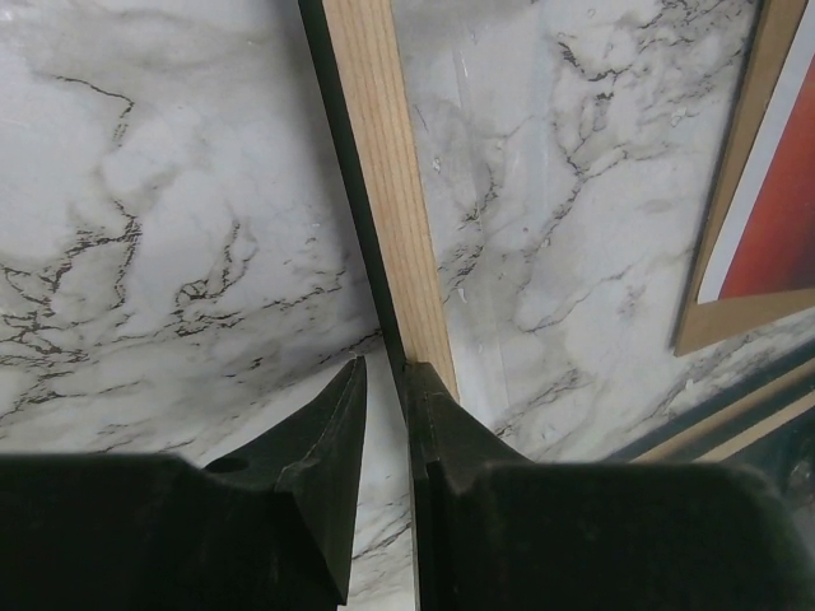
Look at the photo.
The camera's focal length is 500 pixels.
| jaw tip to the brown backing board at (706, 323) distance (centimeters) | 17.1 |
